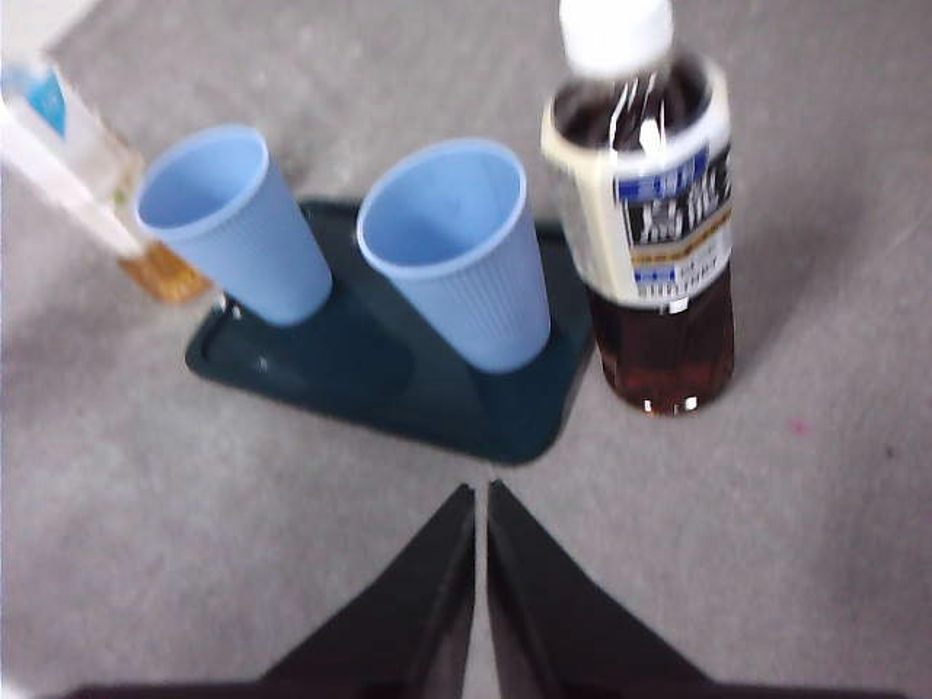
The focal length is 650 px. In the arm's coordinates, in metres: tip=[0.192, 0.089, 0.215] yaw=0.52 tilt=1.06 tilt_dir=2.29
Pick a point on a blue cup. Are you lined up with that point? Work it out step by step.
Blue cup: pixel (214, 197)
Going straight down, the gripper lands at: (636, 692)
Offset right in the picture ≈ -0.204 m
Offset up in the picture ≈ 0.268 m
Picture right, in the arm's axes = (cos(yaw), sin(yaw)) = (cos(0.52), sin(0.52)) = (0.868, 0.497)
Picture up, in the arm's axes = (-sin(yaw), cos(yaw)) = (-0.497, 0.868)
Move = offset right × picture right + offset up × picture up = -0.204 × (0.868, 0.497) + 0.268 × (-0.497, 0.868) = (-0.310, 0.131) m
New position = tip + move = (0.192, 0.089) + (-0.310, 0.131) = (-0.118, 0.220) m
Distance to move = √((-0.310)² + 0.131²) = 0.337 m
Lined up (within 0.02 m)? 0.337 ≥ 0.02, so no
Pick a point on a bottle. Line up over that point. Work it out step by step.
Bottle: pixel (635, 134)
Going straight down, the gripper lands at: (636, 692)
Offset right in the picture ≈ 0.042 m
Offset up in the picture ≈ 0.115 m
Picture right, in the arm's axes = (cos(yaw), sin(yaw)) = (cos(0.52), sin(0.52)) = (0.868, 0.497)
Picture up, in the arm's axes = (-sin(yaw), cos(yaw)) = (-0.497, 0.868)
Move = offset right × picture right + offset up × picture up = 0.042 × (0.868, 0.497) + 0.115 × (-0.497, 0.868) = (-0.021, 0.121) m
New position = tip + move = (0.192, 0.089) + (-0.021, 0.121) = (0.171, 0.210) m
Distance to move = √((-0.021)² + 0.121²) = 0.123 m
Already lined up (within 0.02 m)? 0.123 ≥ 0.02, so no
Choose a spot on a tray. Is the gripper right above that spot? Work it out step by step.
Tray: pixel (364, 363)
Going straight down, the gripper lands at: (636, 692)
Offset right in the picture ≈ -0.134 m
Offset up in the picture ≈ 0.181 m
Picture right, in the arm's axes = (cos(yaw), sin(yaw)) = (cos(0.52), sin(0.52)) = (0.868, 0.497)
Picture up, in the arm's axes = (-sin(yaw), cos(yaw)) = (-0.497, 0.868)
Move = offset right × picture right + offset up × picture up = -0.134 × (0.868, 0.497) + 0.181 × (-0.497, 0.868) = (-0.206, 0.091) m
New position = tip + move = (0.192, 0.089) + (-0.206, 0.091) = (-0.014, 0.180) m
Distance to move = √((-0.206)² + 0.091²) = 0.225 m
Lined up (within 0.02 m)? 0.225 ≥ 0.02, so no
